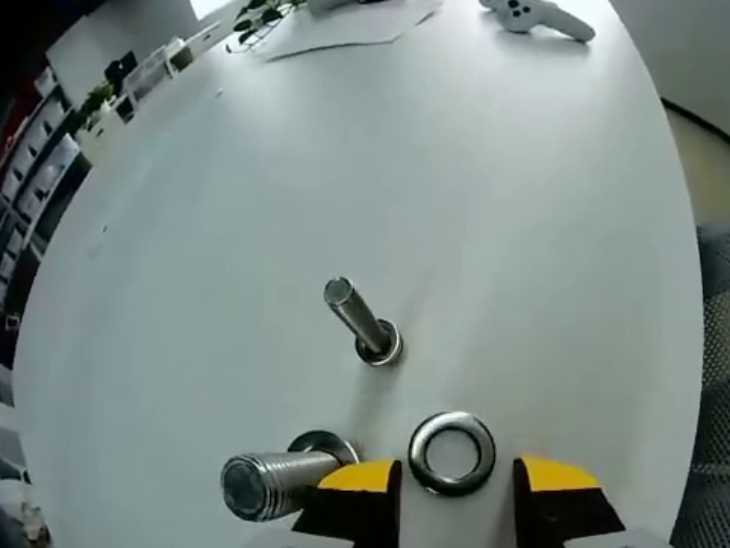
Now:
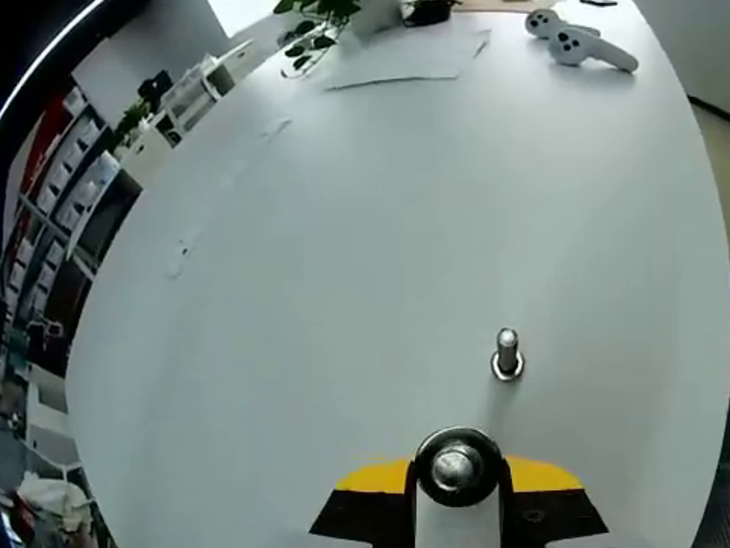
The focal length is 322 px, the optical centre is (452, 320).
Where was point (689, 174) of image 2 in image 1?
[648, 138]
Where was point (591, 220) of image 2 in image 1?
[522, 173]
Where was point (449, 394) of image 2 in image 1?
[321, 381]
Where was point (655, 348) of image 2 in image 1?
[602, 328]
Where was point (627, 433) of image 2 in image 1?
[564, 442]
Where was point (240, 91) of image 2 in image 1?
[190, 67]
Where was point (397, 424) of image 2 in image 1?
[264, 417]
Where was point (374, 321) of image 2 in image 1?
[251, 291]
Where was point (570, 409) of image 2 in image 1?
[480, 407]
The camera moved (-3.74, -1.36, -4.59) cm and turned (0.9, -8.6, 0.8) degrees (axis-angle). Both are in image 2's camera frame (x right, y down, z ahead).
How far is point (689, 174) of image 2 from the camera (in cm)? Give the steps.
Match in image 1: (648, 138)
Lens distortion: too large to triangulate
Depth ≈ 22.5 cm
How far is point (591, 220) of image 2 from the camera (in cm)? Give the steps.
Match in image 1: (522, 173)
Lens distortion: too large to triangulate
Depth ≈ 22.3 cm
